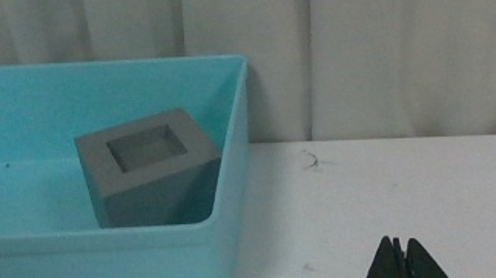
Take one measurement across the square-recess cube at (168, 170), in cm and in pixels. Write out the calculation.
True size ≈ 9.7 cm
Edge pixels: (89, 192), (220, 156)
Apparent size = √((220 − 89)² + (192 − 156)²) = 136 px
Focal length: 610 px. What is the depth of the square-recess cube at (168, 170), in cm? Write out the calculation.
Distance from the camera = focal length × true size / apparent size = 610 × 9.7 / 136 = 43.5 cm
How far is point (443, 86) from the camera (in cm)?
60.1
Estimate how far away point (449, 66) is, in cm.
58.7
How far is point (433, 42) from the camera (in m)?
0.57
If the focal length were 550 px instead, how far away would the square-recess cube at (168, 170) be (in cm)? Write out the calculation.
Distance from the camera = focal length × true size / apparent size = 550 × 9.7 / 136 = 39.2 cm
